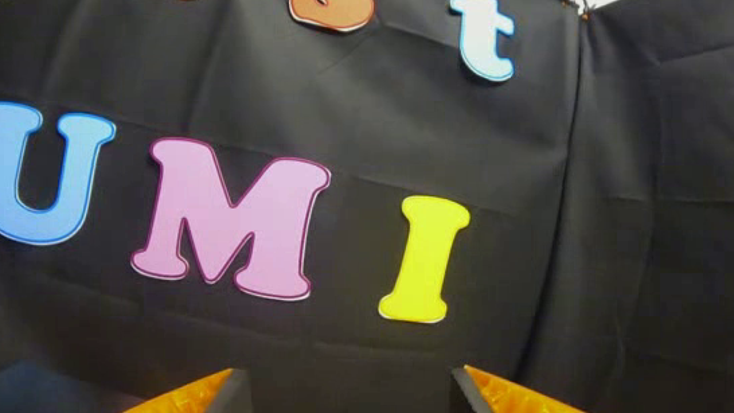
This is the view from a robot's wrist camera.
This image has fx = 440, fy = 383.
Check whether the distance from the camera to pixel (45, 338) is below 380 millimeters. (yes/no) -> no
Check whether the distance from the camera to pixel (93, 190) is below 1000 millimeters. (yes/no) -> yes
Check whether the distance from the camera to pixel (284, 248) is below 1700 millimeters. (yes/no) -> yes
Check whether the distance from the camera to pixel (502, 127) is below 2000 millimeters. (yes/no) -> yes
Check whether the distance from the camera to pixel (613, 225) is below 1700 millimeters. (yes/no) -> yes
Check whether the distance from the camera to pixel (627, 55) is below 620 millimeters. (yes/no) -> no
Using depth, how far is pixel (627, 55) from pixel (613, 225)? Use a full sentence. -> Measured point to point, pixel (627, 55) and pixel (613, 225) are 528 millimeters apart.
